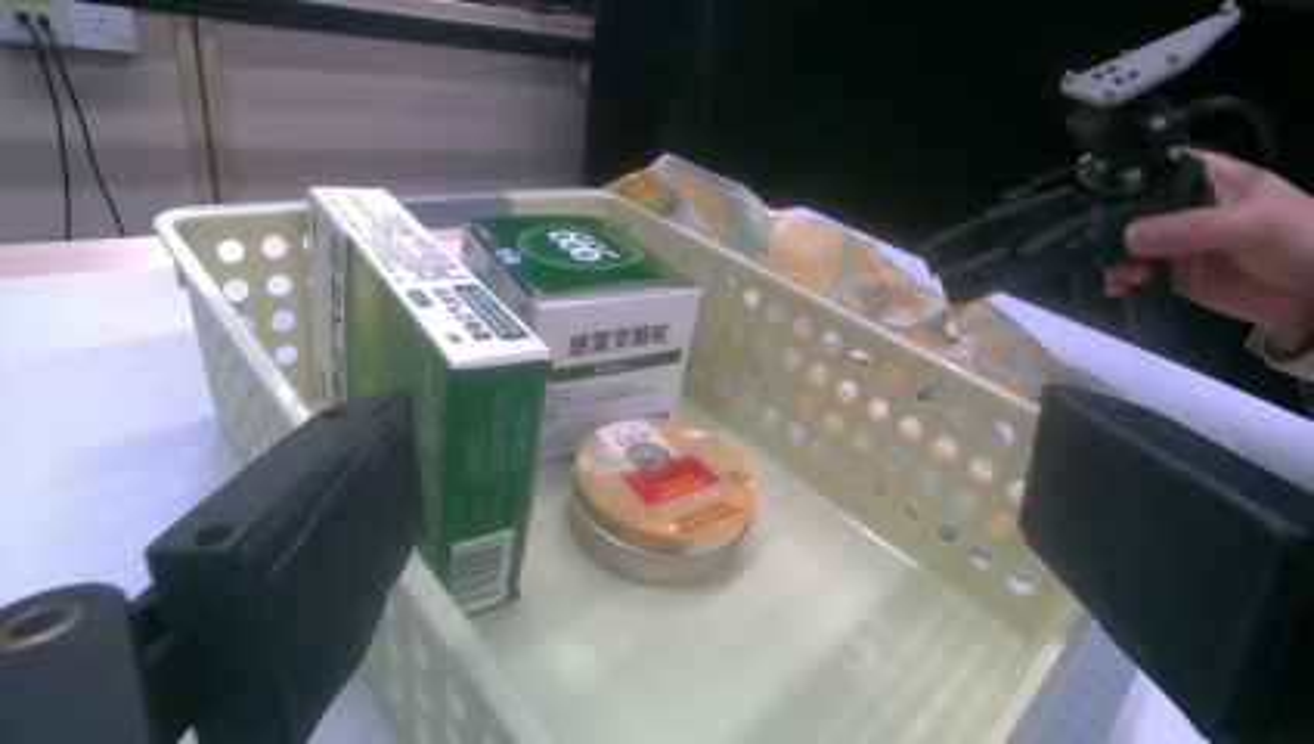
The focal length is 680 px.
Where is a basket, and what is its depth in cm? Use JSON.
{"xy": [881, 627], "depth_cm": 24.3}
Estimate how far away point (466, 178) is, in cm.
169.8
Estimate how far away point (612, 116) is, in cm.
164.4
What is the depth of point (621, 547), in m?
0.234
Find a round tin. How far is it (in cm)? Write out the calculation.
Pixel: (664, 500)
Endpoints: (573, 491), (752, 511)
Apparent span = √((752 − 573)² + (511 − 491)²) = 180 px
Physical span ≈ 6.6 cm
Depth = focal length × physical span / apparent span = 680 × 6.6 / 180 = 24.9 cm
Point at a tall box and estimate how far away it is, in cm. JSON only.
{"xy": [413, 330], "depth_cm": 18.2}
